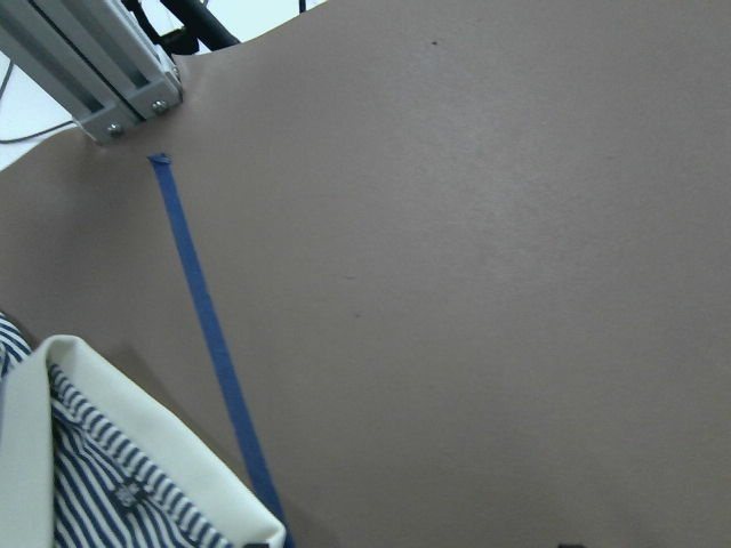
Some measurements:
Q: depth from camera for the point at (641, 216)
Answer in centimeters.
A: 25.3
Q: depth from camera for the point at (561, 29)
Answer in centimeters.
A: 30.6
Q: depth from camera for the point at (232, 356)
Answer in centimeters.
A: 27.2
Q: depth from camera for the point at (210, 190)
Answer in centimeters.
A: 31.7
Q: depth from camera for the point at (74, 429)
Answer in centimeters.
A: 27.4
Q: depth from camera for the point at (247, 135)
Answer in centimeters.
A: 32.8
